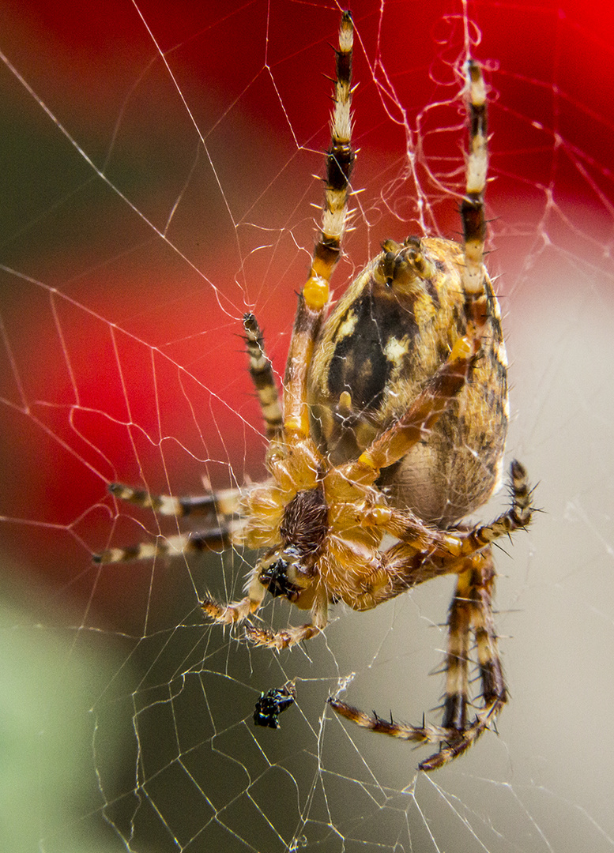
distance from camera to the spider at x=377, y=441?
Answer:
24 mm
